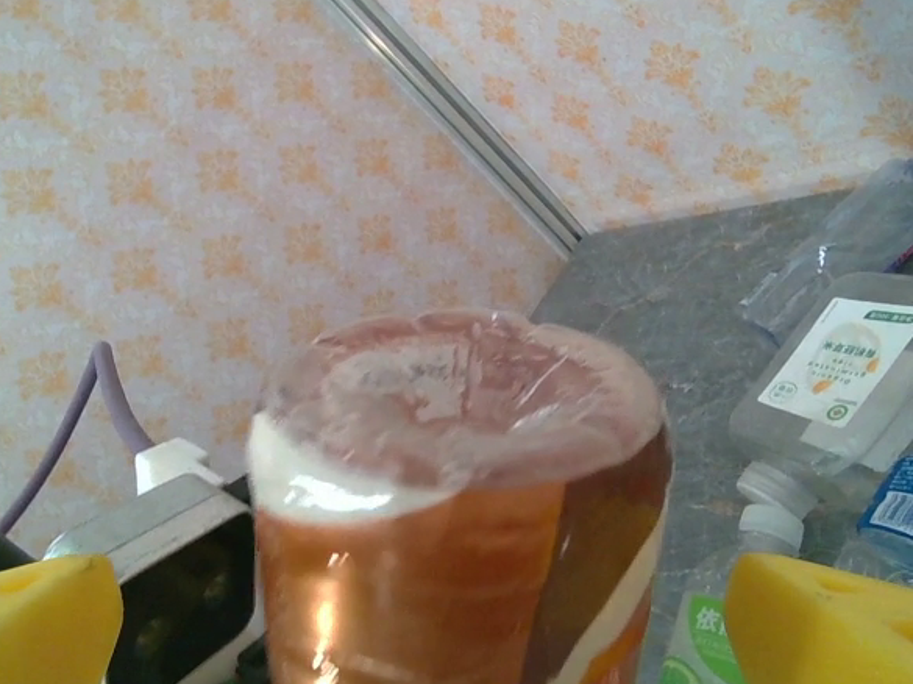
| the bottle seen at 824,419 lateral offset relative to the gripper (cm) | right: 23.2 |
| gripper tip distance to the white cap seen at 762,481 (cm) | 34.0 |
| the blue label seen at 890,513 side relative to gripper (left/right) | right |
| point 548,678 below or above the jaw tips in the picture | below |
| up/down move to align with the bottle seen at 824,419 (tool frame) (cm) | down: 11.4 |
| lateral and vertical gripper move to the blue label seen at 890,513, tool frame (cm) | right: 22.0; down: 11.9 |
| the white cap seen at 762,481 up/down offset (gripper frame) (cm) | down: 15.5 |
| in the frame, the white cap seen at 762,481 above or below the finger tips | above |
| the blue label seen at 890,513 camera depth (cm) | 28.4 |
